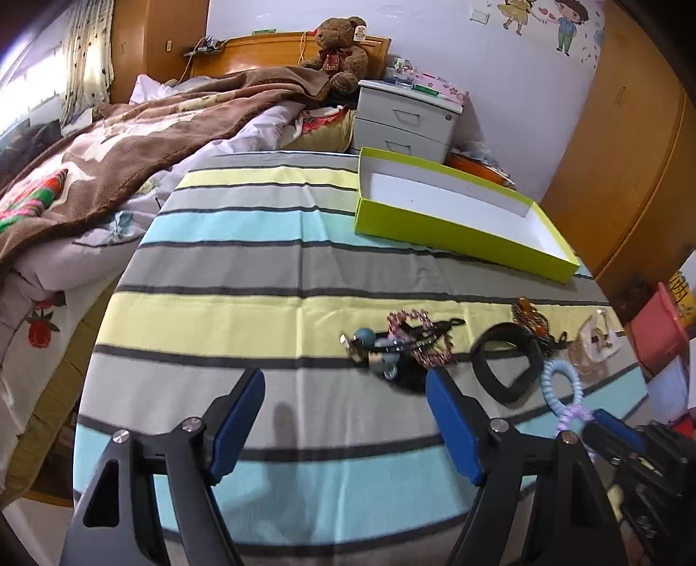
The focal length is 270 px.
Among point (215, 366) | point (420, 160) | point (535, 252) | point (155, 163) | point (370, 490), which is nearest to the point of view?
point (370, 490)

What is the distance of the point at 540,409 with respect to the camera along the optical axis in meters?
0.147

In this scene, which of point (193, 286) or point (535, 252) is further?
point (535, 252)

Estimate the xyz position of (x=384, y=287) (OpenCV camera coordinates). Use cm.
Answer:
(3.0, -0.9, 19.6)

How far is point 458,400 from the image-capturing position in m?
0.088

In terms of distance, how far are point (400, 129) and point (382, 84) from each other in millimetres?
202

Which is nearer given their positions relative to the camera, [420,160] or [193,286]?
[193,286]

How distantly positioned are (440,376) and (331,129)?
1.001m

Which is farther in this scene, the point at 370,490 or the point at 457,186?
the point at 457,186

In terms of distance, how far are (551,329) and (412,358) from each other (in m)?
0.169

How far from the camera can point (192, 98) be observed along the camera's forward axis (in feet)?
2.561

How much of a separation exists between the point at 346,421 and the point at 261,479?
55 mm

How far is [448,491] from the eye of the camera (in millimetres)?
110

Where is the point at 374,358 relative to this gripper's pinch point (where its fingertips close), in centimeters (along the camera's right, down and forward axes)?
(1.7, -0.2, 1.5)

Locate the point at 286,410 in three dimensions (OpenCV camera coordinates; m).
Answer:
(-0.031, 0.058, 0.130)

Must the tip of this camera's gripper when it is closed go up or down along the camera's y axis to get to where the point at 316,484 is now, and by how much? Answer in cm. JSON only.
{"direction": "down", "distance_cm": 5.5}

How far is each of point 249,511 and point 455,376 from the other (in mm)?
143

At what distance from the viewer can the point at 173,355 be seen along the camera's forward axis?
136 millimetres

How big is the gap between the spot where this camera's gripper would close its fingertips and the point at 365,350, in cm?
2.2

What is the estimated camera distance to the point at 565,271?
234 millimetres

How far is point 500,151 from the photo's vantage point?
1.095 metres

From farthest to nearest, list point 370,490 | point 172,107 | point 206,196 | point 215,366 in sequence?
point 172,107
point 206,196
point 215,366
point 370,490

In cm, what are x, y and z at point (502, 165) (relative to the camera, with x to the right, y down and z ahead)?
(86.4, -73.2, 113.8)

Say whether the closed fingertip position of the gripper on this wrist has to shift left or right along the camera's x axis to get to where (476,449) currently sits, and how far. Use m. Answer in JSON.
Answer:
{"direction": "right", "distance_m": 0.040}

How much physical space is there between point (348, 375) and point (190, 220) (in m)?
0.200

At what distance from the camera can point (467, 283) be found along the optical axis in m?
0.215

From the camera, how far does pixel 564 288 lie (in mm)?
245
